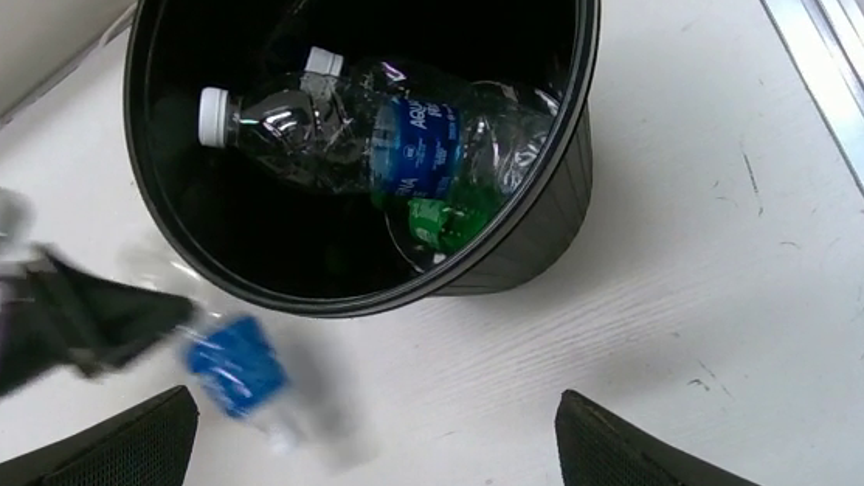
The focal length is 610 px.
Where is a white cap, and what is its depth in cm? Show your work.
Pixel: (214, 101)
Opposite edges: (211, 147), (215, 88)
Span in pixels = sqrt((215 - 211)**2 + (147 - 88)**2) = 59 px
Actual span ~ 3.2 cm
Distance from the camera = focal length * actual span / span in pixels = 610 * 3.2 / 59 = 33.1 cm
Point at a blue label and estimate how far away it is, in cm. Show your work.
Pixel: (424, 160)
Opposite edges: (417, 197), (429, 103)
Span in pixels = sqrt((429 - 417)**2 + (197 - 103)**2) = 95 px
Actual span ~ 5.4 cm
Distance from the camera = focal length * actual span / span in pixels = 610 * 5.4 / 95 = 34.7 cm
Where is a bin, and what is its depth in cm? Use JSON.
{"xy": [228, 19], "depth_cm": 35.0}
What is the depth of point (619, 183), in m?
0.474
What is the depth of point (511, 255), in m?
0.330
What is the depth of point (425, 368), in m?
0.537
